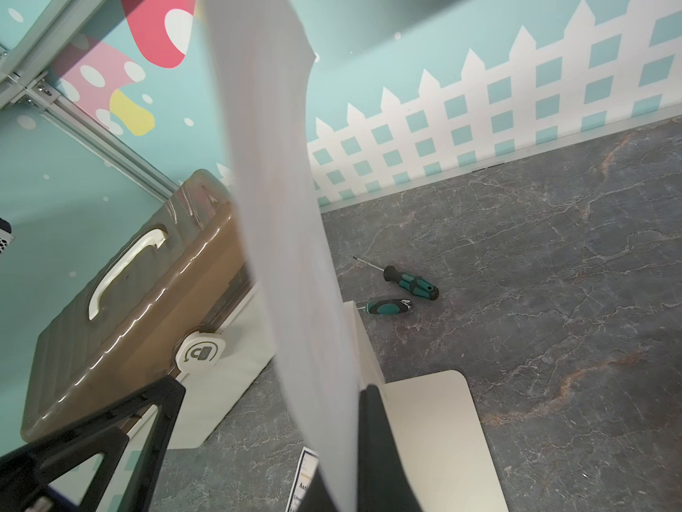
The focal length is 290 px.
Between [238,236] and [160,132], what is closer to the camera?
[238,236]

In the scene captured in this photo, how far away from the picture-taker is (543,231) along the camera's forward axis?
362mm

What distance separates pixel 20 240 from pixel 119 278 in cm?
21.8

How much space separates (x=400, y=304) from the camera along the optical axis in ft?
1.301

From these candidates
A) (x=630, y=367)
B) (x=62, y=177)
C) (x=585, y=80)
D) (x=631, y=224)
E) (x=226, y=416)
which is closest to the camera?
(x=630, y=367)

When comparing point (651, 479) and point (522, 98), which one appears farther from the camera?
point (522, 98)

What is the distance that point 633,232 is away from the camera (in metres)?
0.310

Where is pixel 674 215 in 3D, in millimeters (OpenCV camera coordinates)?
(375, -42, 296)

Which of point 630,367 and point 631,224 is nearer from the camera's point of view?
point 630,367

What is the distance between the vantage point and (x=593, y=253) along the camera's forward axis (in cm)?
32.1

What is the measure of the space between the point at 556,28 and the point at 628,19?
0.079 meters

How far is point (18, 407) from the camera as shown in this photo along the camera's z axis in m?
0.437

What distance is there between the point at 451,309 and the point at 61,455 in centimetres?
35.9

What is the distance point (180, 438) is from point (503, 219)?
554 mm

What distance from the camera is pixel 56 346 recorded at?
379 millimetres

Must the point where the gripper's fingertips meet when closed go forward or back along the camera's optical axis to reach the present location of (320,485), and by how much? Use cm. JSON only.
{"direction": "back", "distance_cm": 3.3}

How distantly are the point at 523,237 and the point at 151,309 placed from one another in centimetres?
46.4

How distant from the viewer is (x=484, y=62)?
378mm

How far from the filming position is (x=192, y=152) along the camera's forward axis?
1.902 feet

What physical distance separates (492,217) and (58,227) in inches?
27.32

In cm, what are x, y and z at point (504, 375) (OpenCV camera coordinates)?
(18.3, 12.3, 31.0)

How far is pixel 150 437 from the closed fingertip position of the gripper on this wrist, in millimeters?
127

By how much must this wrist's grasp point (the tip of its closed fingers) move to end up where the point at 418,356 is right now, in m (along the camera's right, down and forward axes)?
(0.094, 0.073, 0.270)

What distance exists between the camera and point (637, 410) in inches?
9.71

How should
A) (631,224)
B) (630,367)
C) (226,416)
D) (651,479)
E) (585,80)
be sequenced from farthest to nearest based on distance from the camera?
1. (226,416)
2. (585,80)
3. (631,224)
4. (630,367)
5. (651,479)

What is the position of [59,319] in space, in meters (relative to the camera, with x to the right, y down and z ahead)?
(-0.377, 0.080, 0.412)

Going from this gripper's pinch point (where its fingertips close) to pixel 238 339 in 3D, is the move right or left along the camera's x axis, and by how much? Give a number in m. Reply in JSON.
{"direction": "left", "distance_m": 0.150}
